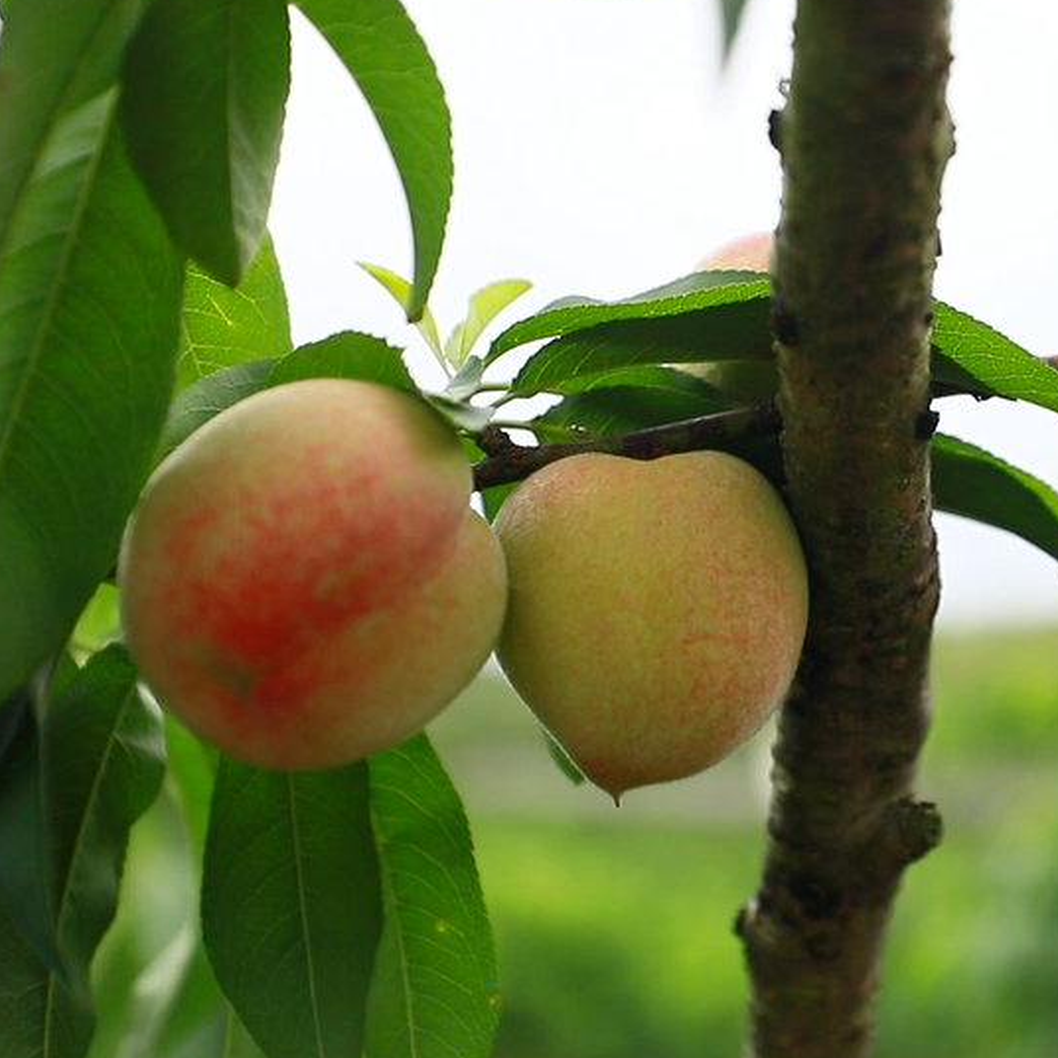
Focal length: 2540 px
Distance from the green leaf @ (x=30, y=445) to the twig @ (x=622, y=443)? Give it in inches.
Answer: ~3.7 inches
How far are the point at (x=835, y=20) and the point at (x=391, y=547) from each other? Give it in inches.
Answer: ~4.0 inches
How far does the twig @ (x=622, y=443) lie from the point of view of this shot? Give it in inches.
Answer: ~16.3 inches
At what distance from the camera does the point at (x=243, y=541) appear? Give it in inches.
Answer: ~14.5 inches
